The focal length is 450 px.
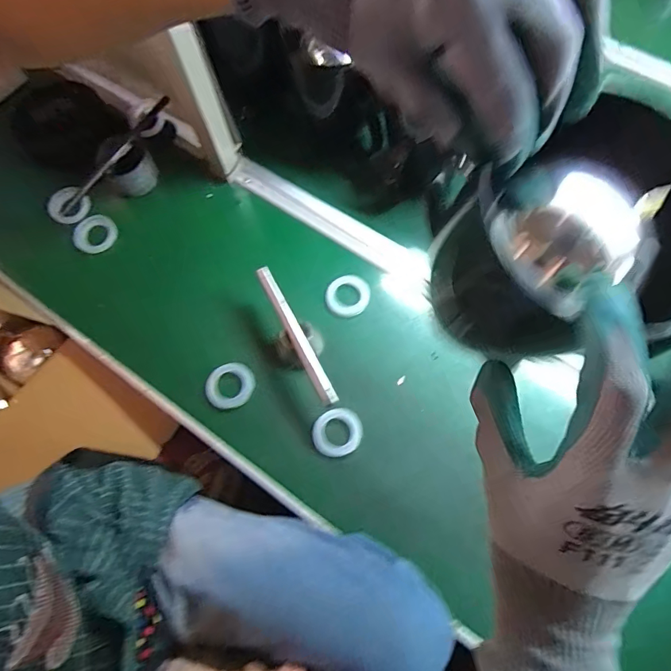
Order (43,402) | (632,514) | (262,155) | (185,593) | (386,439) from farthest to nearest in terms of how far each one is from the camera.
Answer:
(262,155), (43,402), (386,439), (185,593), (632,514)

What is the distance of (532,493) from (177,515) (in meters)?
0.41

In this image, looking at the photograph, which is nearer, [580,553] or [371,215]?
[580,553]

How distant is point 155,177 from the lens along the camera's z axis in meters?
0.72

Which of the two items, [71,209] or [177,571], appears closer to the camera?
[177,571]

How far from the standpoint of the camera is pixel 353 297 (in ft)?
2.06

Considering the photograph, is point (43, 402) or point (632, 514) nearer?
point (632, 514)

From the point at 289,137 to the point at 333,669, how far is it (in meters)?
0.72

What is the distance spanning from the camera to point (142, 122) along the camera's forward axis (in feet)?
2.30

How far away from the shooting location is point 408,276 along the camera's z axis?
64.0cm

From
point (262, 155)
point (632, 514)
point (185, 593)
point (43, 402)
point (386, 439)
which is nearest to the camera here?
point (632, 514)

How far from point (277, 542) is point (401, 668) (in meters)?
0.16

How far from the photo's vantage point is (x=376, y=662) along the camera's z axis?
38.8 cm

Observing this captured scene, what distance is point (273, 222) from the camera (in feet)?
2.27

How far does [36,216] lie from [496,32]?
796mm

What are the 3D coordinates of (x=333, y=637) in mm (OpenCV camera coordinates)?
(-2, 272, 403)

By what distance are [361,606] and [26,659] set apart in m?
0.26

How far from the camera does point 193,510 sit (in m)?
0.51

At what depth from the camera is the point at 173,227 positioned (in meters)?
0.69

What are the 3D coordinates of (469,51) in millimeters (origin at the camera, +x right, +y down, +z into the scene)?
(52, -110, 174)

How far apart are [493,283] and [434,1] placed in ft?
0.67

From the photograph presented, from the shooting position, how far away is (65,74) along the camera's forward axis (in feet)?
2.44

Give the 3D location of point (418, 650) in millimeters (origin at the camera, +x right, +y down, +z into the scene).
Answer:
(72, 272, 386)
